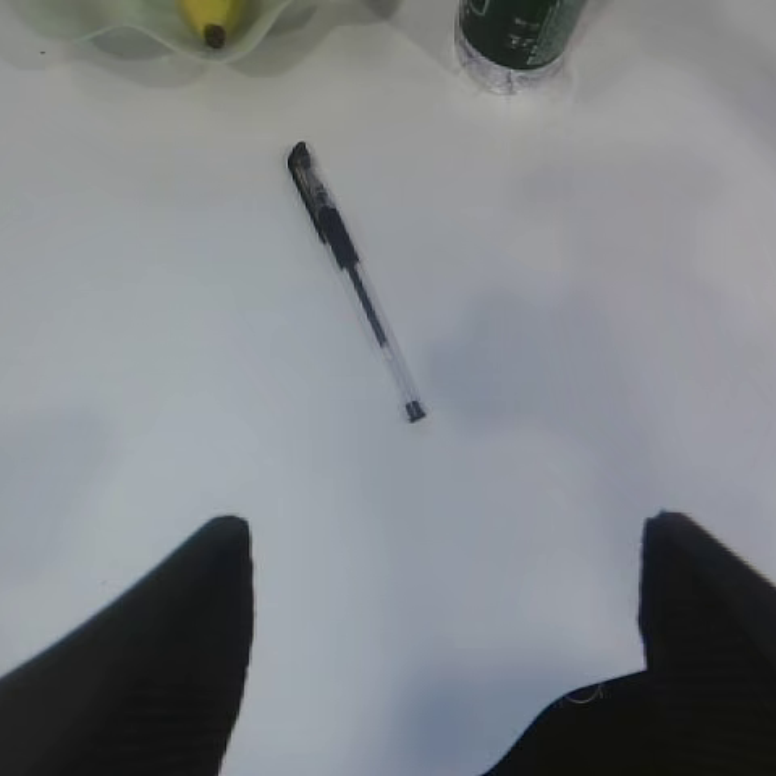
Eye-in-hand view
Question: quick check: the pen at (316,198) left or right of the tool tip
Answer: left

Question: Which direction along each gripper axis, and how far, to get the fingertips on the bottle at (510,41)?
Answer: right 3.2 centimeters, then up 7.9 centimeters, then forward 31.2 centimeters

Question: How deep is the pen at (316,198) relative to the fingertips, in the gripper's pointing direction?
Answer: 29.3 centimeters

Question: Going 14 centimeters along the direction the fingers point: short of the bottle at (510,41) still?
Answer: yes

